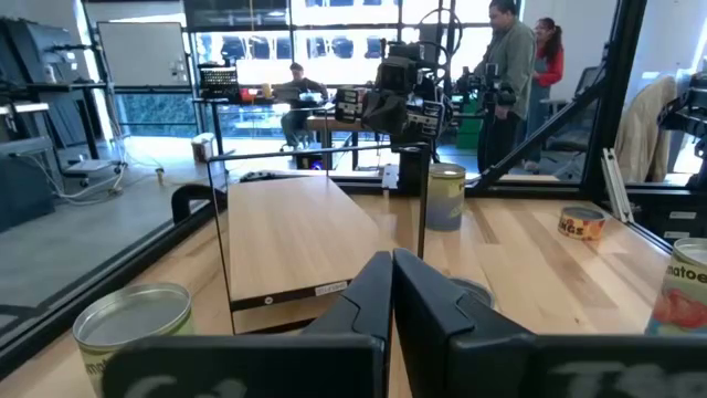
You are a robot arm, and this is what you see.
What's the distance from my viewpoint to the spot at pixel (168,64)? The z-distance from the camera to the spot at pixel (168,64) is 12.8 ft.
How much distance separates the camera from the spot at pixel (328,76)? The distance between the lens and the spot at pixel (328,76) is 12.3 ft.
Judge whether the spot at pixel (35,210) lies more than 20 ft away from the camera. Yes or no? No
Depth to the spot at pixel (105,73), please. Measured from the camera, the spot at pixel (105,73) is 12.3 ft away.
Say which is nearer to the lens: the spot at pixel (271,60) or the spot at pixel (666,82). In the comparison between the spot at pixel (271,60) and the spot at pixel (666,82), the closer to the camera is the spot at pixel (666,82).
